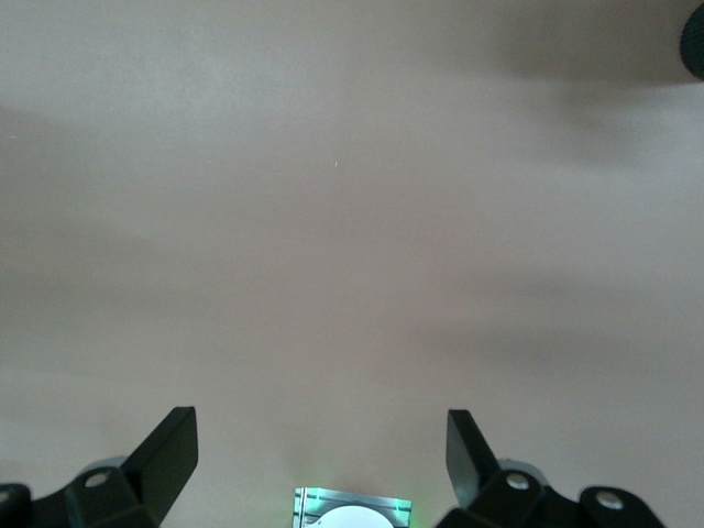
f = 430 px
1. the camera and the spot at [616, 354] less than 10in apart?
no
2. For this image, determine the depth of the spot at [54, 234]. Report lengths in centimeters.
62cm.
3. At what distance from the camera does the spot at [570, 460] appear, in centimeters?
Depth: 65cm.
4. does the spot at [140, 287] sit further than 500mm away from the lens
yes
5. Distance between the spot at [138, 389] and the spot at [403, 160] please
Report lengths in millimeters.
541mm or so.
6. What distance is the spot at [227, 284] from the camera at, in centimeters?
It's 62cm away.
